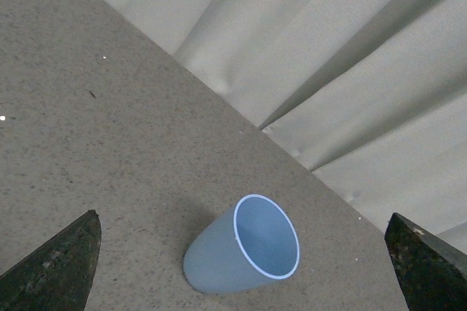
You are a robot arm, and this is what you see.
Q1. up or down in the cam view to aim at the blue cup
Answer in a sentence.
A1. In the gripper's camera frame, the direction toward the blue cup is down.

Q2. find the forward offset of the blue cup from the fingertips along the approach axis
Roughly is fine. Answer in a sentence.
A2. Ignoring sideways offset, the blue cup is ahead of the fingertips along the gripper's pointing direction by 126 millimetres.

